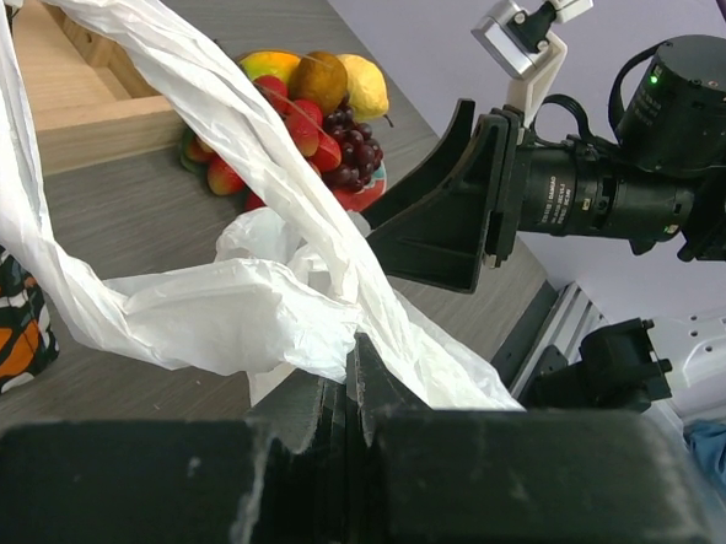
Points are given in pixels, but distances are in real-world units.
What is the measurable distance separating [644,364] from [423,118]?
0.510 meters

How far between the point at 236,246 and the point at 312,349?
0.064 m

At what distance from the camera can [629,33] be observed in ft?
2.165

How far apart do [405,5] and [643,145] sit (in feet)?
2.168

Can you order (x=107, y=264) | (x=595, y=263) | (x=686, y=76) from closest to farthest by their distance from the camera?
(x=686, y=76) → (x=107, y=264) → (x=595, y=263)

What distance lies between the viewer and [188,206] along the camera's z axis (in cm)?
42.1

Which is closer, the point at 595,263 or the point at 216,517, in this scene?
the point at 216,517

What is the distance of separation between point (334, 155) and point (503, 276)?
0.339 m

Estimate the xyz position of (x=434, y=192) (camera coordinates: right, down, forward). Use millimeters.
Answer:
(40, -45, 273)

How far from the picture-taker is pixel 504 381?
566 millimetres

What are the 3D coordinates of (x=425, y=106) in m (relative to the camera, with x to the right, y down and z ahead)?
(0.108, -0.286, 0.838)

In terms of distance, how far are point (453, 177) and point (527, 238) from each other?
60.6cm

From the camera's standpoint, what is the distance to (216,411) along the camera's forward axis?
339 mm

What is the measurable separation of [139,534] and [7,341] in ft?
0.905

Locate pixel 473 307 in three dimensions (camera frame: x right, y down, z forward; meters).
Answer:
(0.138, 0.045, 0.604)

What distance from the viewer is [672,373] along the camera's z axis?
1.501 ft

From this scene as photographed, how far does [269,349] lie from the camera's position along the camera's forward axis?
0.387ft

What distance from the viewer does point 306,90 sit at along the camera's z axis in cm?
47.2

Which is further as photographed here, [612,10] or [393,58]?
[393,58]

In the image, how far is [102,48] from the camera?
42.0cm

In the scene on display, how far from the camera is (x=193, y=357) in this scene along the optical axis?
0.418ft

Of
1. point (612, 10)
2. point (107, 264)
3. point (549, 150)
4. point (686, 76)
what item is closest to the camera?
point (686, 76)
